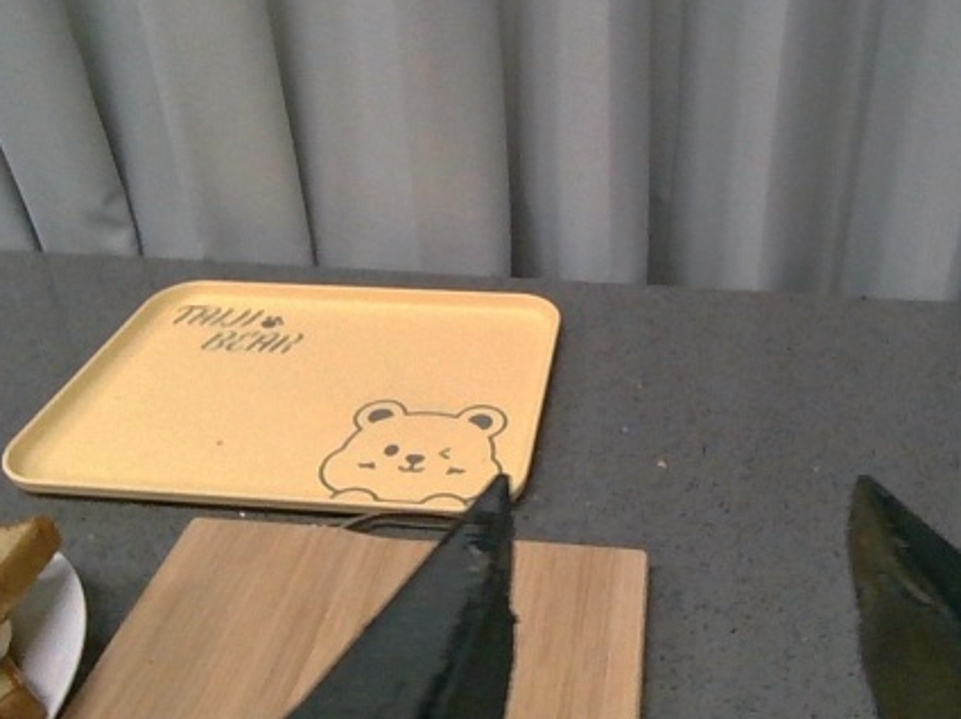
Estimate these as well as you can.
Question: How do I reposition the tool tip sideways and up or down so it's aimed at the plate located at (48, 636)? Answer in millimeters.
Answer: 250 mm left and 261 mm down, then it's aligned.

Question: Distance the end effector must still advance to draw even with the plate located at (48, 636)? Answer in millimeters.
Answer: 192 mm ahead.

